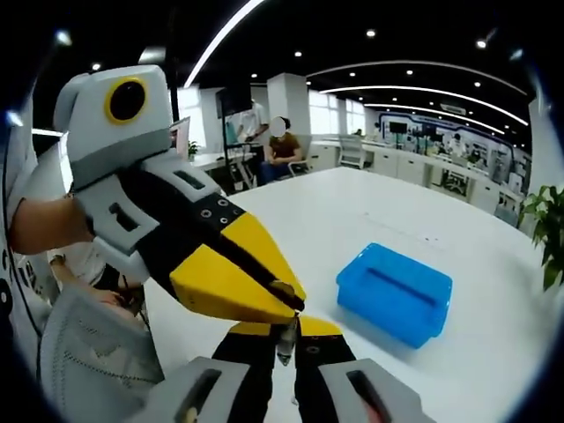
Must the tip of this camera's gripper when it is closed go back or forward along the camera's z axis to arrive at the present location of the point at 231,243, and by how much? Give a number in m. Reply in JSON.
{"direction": "back", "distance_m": 0.048}

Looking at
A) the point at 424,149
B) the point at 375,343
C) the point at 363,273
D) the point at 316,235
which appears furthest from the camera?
the point at 424,149

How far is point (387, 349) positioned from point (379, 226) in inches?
13.47

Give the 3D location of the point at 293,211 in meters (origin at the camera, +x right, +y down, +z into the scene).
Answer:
(0.027, -0.038, 0.566)

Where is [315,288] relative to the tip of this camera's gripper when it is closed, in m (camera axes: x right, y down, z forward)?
(0.047, 0.046, 0.169)

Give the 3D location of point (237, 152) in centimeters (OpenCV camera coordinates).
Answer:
(-59.6, -91.6, 220.9)

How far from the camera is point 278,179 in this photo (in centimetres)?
208.5

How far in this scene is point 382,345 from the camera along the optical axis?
0.18m

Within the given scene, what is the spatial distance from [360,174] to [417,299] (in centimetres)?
83.6

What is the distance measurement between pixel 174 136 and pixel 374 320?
2.886 feet

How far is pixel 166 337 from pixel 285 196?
577mm

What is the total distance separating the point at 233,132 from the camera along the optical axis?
1.67 meters

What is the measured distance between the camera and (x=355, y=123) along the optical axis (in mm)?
4993

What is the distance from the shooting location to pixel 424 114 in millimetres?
3703

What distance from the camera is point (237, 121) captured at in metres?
2.44

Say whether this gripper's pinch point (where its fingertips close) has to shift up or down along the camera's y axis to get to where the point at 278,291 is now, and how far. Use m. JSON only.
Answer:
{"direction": "up", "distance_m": 0.034}

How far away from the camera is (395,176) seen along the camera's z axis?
7.063 ft

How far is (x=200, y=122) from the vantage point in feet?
11.99

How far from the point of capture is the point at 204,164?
1.94 m

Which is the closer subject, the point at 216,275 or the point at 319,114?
the point at 216,275

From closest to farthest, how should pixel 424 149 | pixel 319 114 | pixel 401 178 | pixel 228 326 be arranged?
1. pixel 228 326
2. pixel 401 178
3. pixel 424 149
4. pixel 319 114

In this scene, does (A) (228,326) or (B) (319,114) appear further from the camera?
(B) (319,114)

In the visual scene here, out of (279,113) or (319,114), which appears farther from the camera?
(319,114)

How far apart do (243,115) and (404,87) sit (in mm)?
3719

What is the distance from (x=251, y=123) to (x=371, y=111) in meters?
4.94

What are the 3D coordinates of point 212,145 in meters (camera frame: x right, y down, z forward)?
(-1.740, -1.901, 4.036)

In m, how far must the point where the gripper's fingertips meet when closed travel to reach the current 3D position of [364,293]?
0.14
